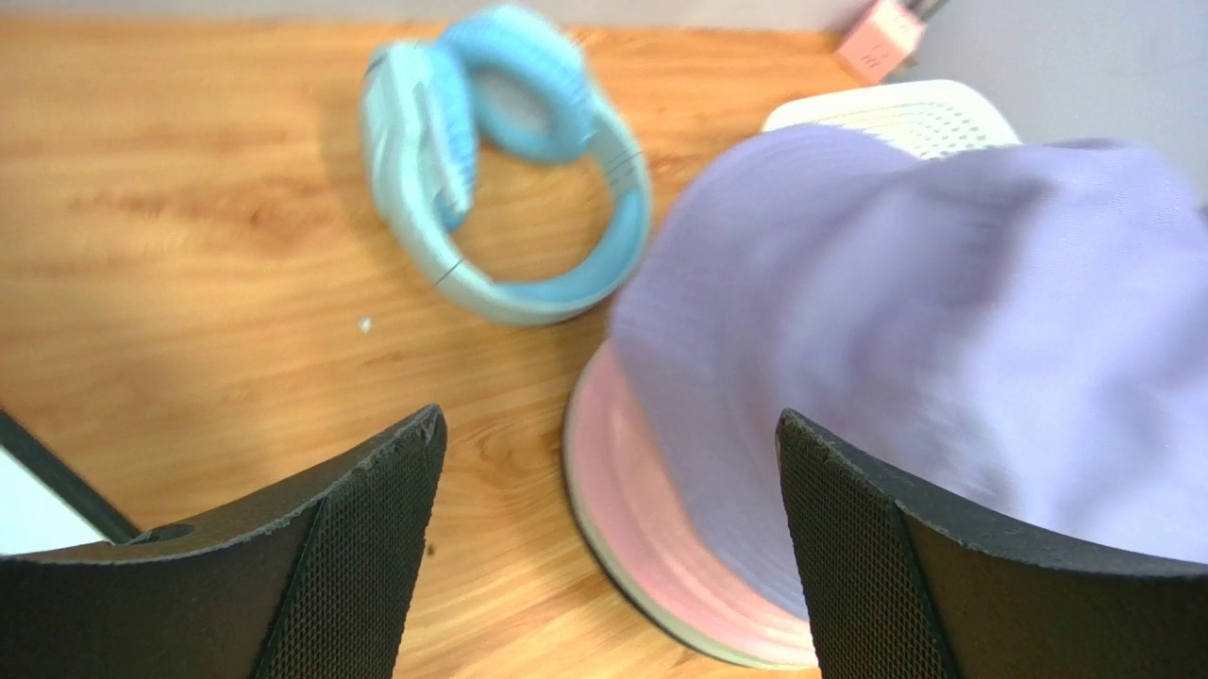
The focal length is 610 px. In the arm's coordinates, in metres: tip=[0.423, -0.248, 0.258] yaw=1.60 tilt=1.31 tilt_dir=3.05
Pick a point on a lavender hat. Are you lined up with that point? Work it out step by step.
Lavender hat: at (949, 303)
Where the gripper would land if lowered vertically: (444, 532)
Gap right in the image: about 0.093 m
Gap up in the image: about 0.039 m
Image right, in the arm's axes = (cos(yaw), sin(yaw)) = (cos(1.60), sin(1.60)) = (-0.029, 1.000)
Image up, in the arm's axes = (-sin(yaw), cos(yaw)) = (-1.000, -0.029)
Move = gap right * image right + gap up * image up = 0.093 * (-0.029, 1.000) + 0.039 * (-1.000, -0.029) = (-0.042, 0.092) m
New position = tip + move = (0.423, -0.248) + (-0.042, 0.092) = (0.381, -0.156) m
Distance to move = sqrt((-0.042)^2 + 0.092^2) = 0.101 m
Lined up (within 0.02 m)? 0.101 >= 0.02, so no
